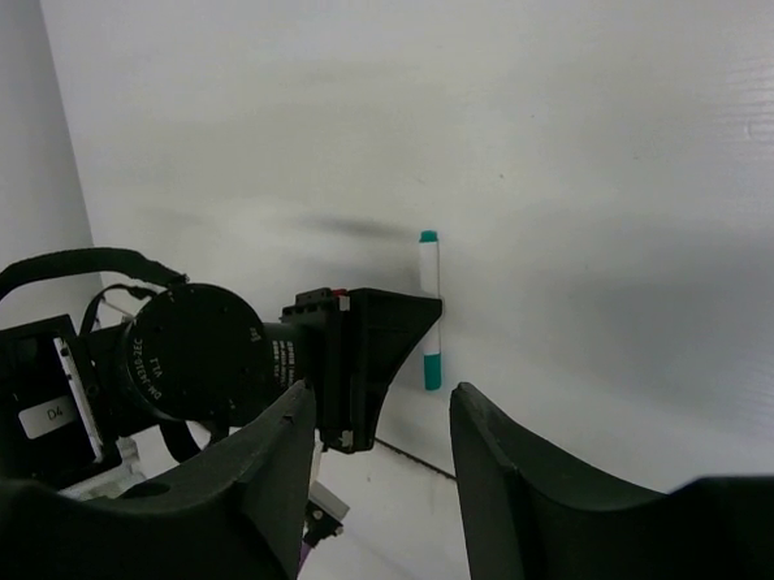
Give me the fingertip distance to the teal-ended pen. Approximately 23.5 centimeters
